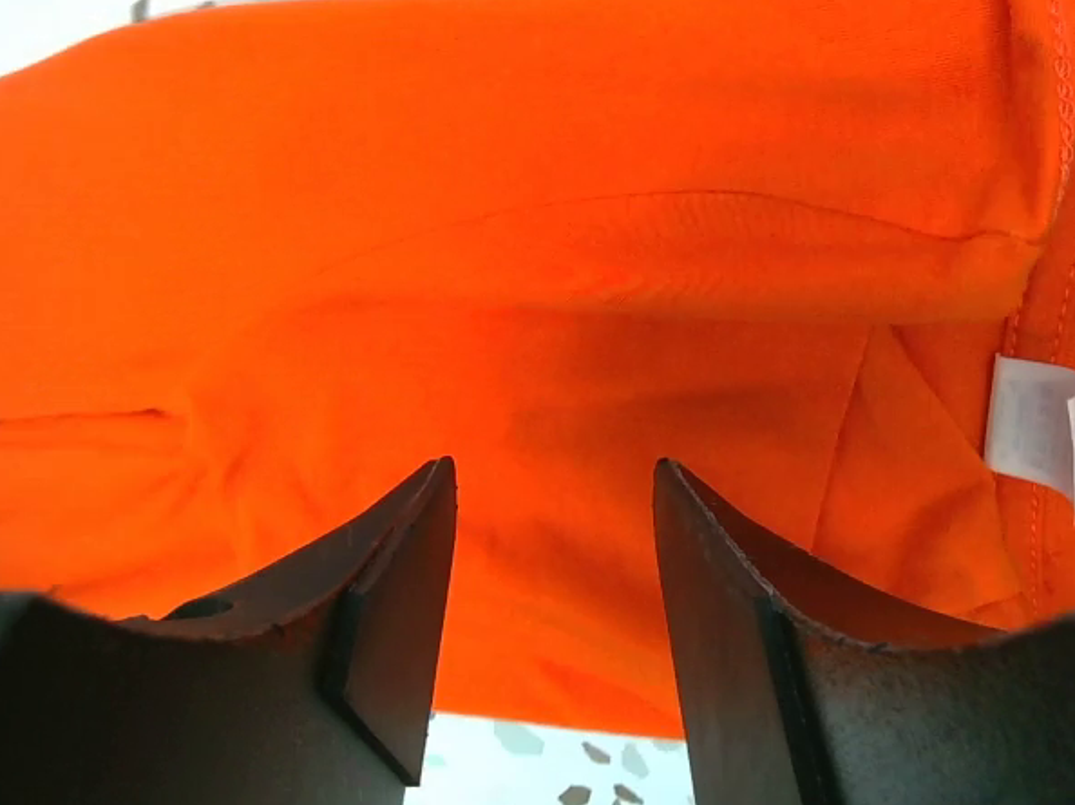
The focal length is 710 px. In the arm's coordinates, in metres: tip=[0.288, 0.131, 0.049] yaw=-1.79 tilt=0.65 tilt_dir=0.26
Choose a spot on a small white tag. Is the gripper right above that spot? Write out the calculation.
Small white tag: at (1041, 418)
Where the gripper would land: (593, 430)
Offset right in the image ≈ 0.094 m
Offset up in the image ≈ 0.013 m
Image right, in the arm's axes = (cos(yaw), sin(yaw)) = (cos(-1.79), sin(-1.79)) = (-0.217, -0.976)
Image up, in the arm's axes = (-sin(yaw), cos(yaw)) = (0.976, -0.217)
Move = offset right * image right + offset up * image up = 0.094 * (-0.217, -0.976) + 0.013 * (0.976, -0.217) = (-0.008, -0.095) m
Goal = tip + move = (0.288, 0.131) + (-0.008, -0.095) = (0.280, 0.036) m
Distance to move = sqrt((-0.008)^2 + (-0.095)^2) = 0.095 m
Lined up (within 0.02 m)? 0.095 >= 0.02, so no
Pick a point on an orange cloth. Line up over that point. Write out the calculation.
Orange cloth: at (558, 217)
Where the gripper would land: (593, 430)
Offset right in the image ≈ -0.006 m
Offset up in the image ≈ 0.051 m
Image right, in the arm's axes = (cos(yaw), sin(yaw)) = (cos(-1.79), sin(-1.79)) = (-0.217, -0.976)
Image up, in the arm's axes = (-sin(yaw), cos(yaw)) = (0.976, -0.217)
Move = offset right * image right + offset up * image up = -0.006 * (-0.217, -0.976) + 0.051 * (0.976, -0.217) = (0.051, -0.005) m
Goal = tip + move = (0.288, 0.131) + (0.051, -0.005) = (0.339, 0.126) m
Distance to move = sqrt(0.051^2 + (-0.005)^2) = 0.051 m
Lined up to begin with (within 0.02 m)? 0.051 >= 0.02, so no
